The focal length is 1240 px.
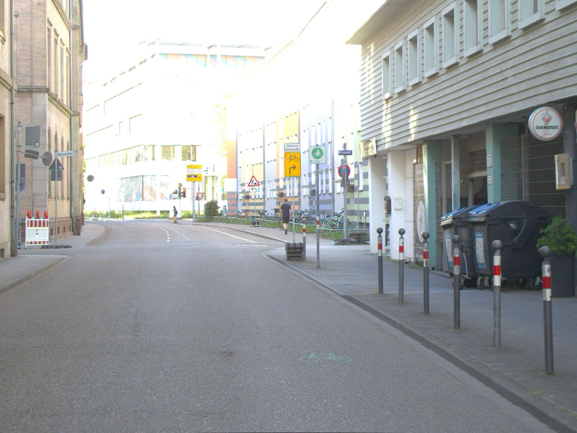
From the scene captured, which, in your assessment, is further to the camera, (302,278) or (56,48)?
(56,48)

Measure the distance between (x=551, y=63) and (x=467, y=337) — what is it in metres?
6.50

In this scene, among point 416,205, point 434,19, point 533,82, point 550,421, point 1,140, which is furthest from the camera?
point 416,205

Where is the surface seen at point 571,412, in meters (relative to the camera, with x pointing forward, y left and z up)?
(9.07, -2.08, -1.43)

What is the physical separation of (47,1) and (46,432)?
136ft

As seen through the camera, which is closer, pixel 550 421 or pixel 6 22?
pixel 550 421

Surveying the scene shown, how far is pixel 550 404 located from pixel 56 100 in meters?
40.7

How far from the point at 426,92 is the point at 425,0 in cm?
215

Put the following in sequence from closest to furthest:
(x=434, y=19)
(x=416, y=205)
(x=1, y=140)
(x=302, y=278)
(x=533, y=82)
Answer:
1. (x=533, y=82)
2. (x=302, y=278)
3. (x=434, y=19)
4. (x=1, y=140)
5. (x=416, y=205)

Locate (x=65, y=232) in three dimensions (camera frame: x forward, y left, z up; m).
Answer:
(50.72, 9.14, -0.64)

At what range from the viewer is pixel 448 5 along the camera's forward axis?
2642cm

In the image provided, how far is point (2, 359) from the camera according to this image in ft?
41.8

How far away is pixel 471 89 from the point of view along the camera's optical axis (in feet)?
79.4

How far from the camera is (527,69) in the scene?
20.2m

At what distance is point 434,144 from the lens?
95.3 feet

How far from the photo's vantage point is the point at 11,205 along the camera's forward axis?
3242cm

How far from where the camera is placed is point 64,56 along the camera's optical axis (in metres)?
51.1

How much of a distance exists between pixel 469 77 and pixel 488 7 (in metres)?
1.62

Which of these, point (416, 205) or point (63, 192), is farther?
point (63, 192)

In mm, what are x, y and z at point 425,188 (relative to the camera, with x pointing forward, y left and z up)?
(30866, -3431, 681)

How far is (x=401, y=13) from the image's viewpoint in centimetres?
3084

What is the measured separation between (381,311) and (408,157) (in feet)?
53.0

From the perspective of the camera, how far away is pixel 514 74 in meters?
21.1
